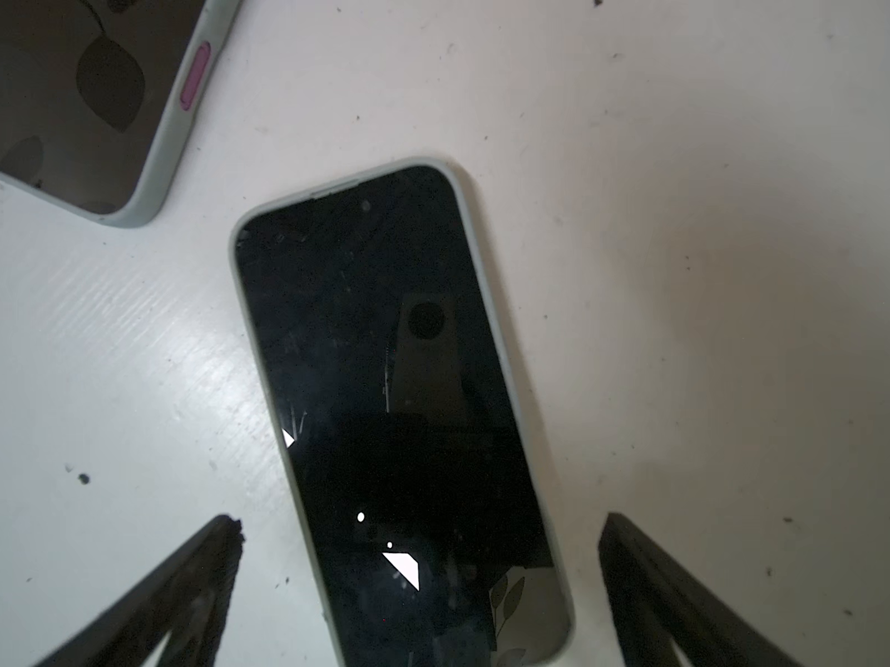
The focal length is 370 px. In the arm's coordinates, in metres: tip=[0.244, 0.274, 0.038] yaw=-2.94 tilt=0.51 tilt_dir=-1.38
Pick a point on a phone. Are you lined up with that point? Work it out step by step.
Phone: pixel (390, 404)
Where the gripper would land: (412, 501)
Gap right in the picture ≈ -0.007 m
Gap up in the picture ≈ 0.029 m
Picture right, in the arm's axes = (cos(yaw), sin(yaw)) = (cos(-2.94), sin(-2.94)) = (-0.980, -0.200)
Picture up, in the arm's axes = (-sin(yaw), cos(yaw)) = (0.200, -0.980)
Move = gap right × picture right + gap up × picture up = -0.007 × (-0.980, -0.200) + 0.029 × (0.200, -0.980) = (0.013, -0.027) m
New position = tip + move = (0.244, 0.274) + (0.013, -0.027) = (0.257, 0.247) m
Length of the move = √(0.013² + (-0.027)²) = 0.030 m
Lined up (within 0.02 m)? 0.030 ≥ 0.02, so no
